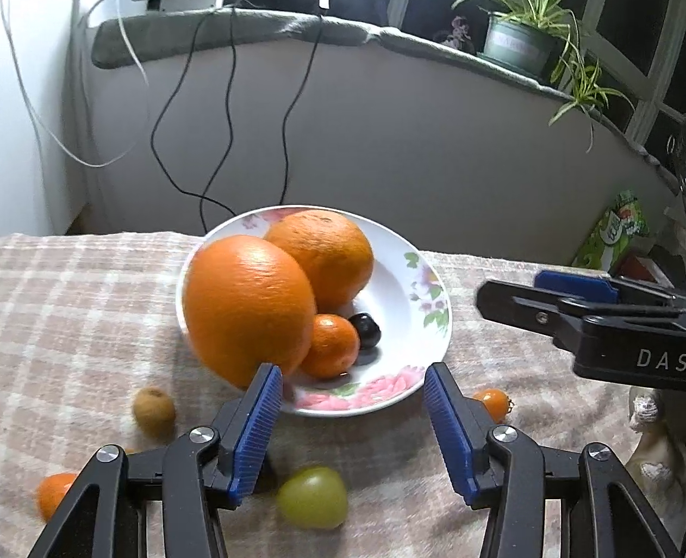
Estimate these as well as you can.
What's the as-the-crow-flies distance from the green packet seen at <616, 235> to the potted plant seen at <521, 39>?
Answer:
542 mm
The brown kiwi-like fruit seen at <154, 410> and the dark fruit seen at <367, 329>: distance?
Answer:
132 mm
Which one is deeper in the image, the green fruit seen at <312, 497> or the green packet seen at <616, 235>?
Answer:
the green packet
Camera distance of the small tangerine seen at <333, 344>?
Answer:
173 mm
